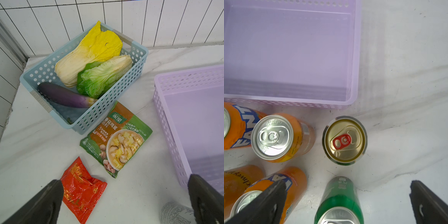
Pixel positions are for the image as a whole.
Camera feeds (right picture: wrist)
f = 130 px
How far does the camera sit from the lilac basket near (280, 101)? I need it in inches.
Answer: 8.8in, roughly.
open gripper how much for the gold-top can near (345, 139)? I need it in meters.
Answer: 0.060m, roughly.
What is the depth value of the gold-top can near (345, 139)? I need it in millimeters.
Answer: Somewhere near 172mm.
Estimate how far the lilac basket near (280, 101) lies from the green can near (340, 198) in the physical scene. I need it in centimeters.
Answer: It comes to 17.2cm.
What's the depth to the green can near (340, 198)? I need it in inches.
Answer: Close to 6.8in.
